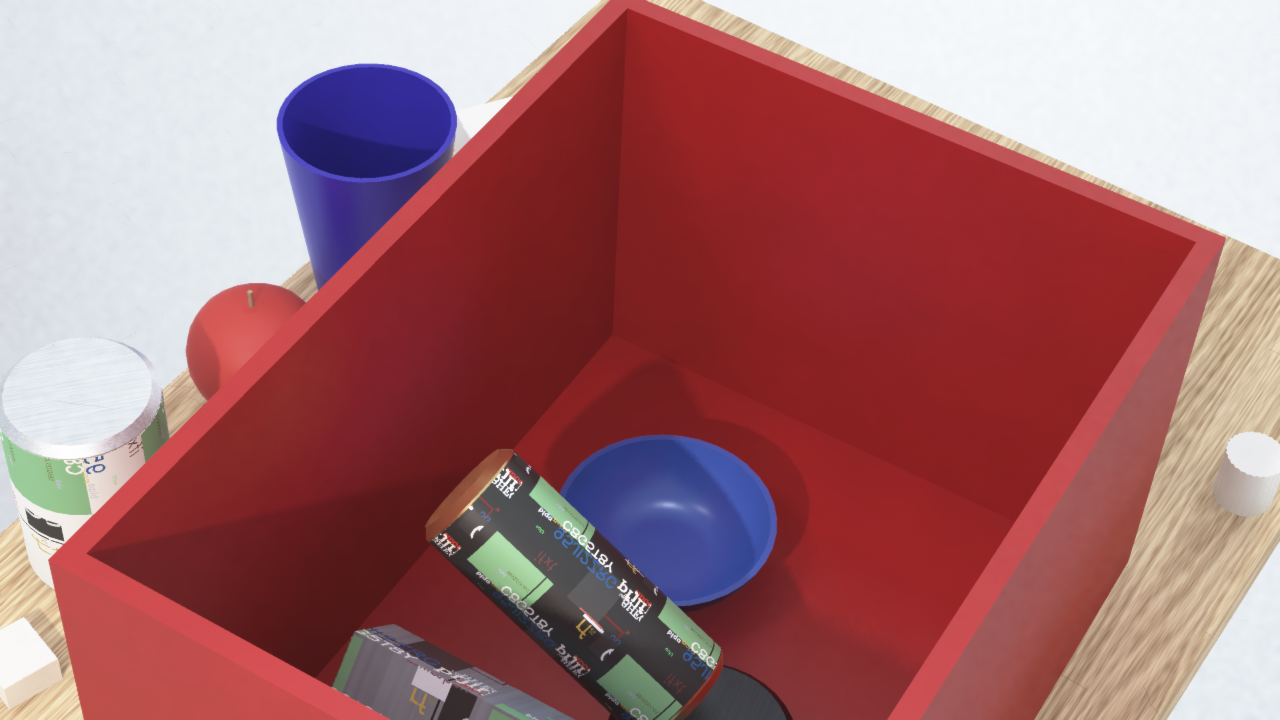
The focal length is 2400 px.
Q: What's the spatial distance between the bowl seen at 678,514 and the can seen at 76,434, in cm?
A: approximately 29.5 centimetres
Q: what is distance of the bowl seen at 678,514 to the camera
(Unit: cm)
A: approximately 117.6 centimetres
Q: What distance separates the cup seen at 360,142 from the cap seen at 1248,474, in cm?
A: approximately 48.4 centimetres
Q: camera to the cap seen at 1248,474 distance pls
(Unit: cm)
A: approximately 117.8 centimetres
Q: What is the depth value of the can seen at 76,434, in cm?
A: approximately 106.0 centimetres
Q: What is the depth value of the cup seen at 360,142, in cm?
A: approximately 126.3 centimetres
Q: the camera and point 830,499 more than 300 centimetres apart? Reply YES or NO.
A: NO
